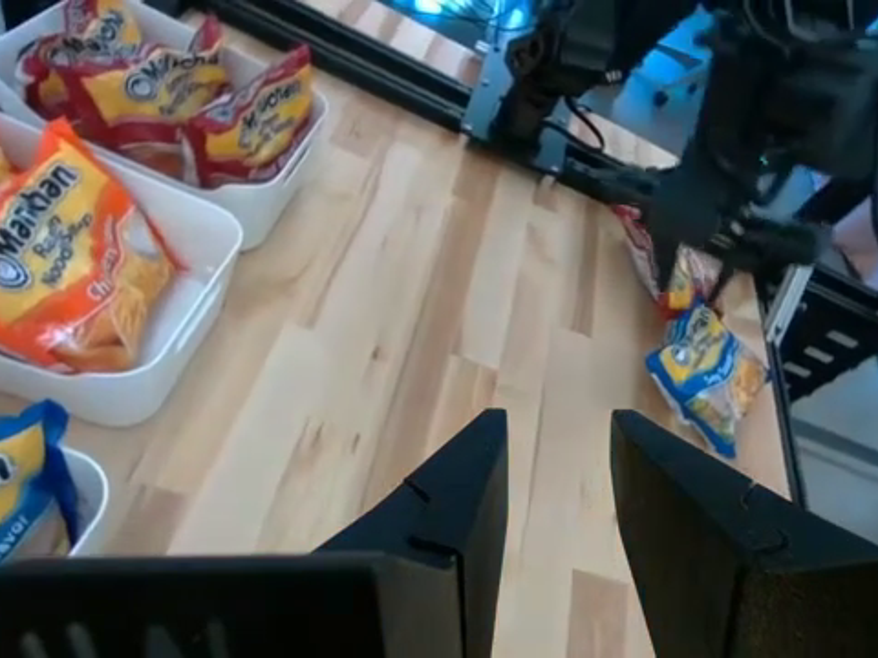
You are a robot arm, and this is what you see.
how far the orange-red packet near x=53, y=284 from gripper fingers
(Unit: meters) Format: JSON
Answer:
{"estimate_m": 0.329}
